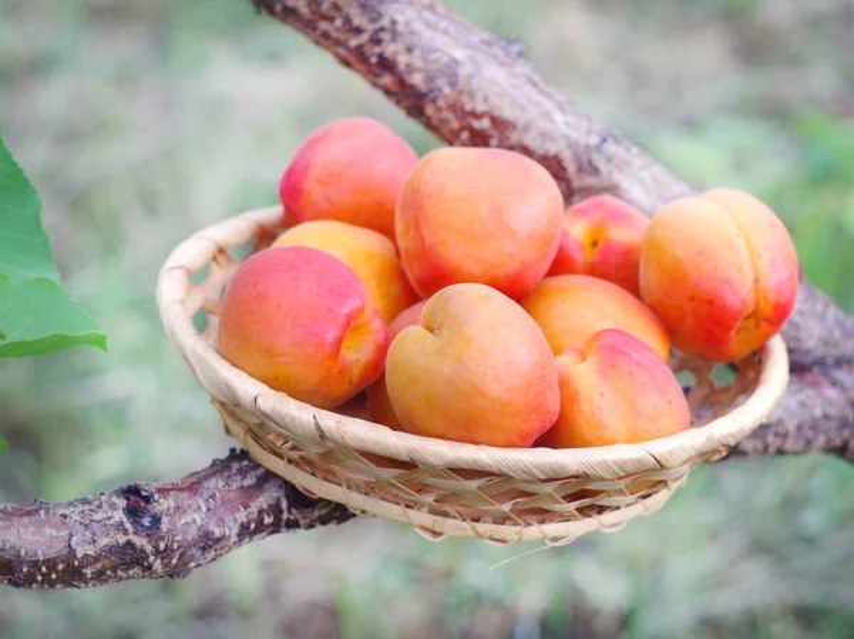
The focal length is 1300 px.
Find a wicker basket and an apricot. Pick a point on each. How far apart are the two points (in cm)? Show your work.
Wicker basket: at (430, 463), depth ≈ 36.1 cm
Apricot: at (473, 370), depth ≈ 37.3 cm
Offset in the image plane ≈ 2.8 cm
Depth offset = 37.3 - 36.1 = 1.2 cm
Straight-line distance = sqrt(offset in the image plane^2 + depth offset^2) = sqrt(2.8^2 + 1.2^2) = 3.0 cm
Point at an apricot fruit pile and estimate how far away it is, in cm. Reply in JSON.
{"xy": [496, 293], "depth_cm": 38.8}
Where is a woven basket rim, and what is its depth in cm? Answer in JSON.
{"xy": [426, 446], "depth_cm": 36.0}
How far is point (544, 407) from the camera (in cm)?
38.0
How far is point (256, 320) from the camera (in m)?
0.395
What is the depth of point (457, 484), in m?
0.370
